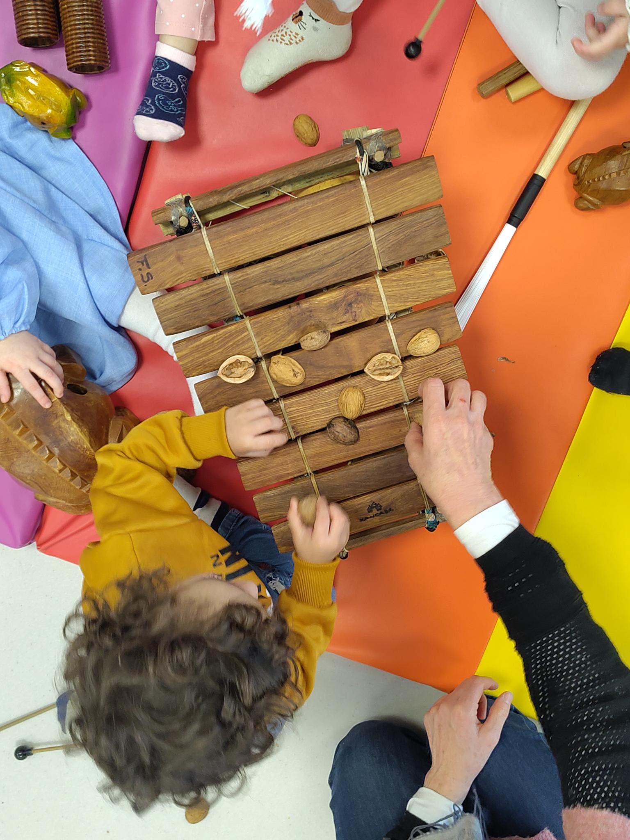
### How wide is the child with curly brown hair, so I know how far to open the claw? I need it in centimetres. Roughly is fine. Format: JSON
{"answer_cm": 25}

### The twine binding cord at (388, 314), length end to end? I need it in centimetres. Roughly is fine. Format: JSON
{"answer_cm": 41}

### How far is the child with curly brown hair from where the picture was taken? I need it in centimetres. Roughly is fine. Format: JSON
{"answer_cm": 73}

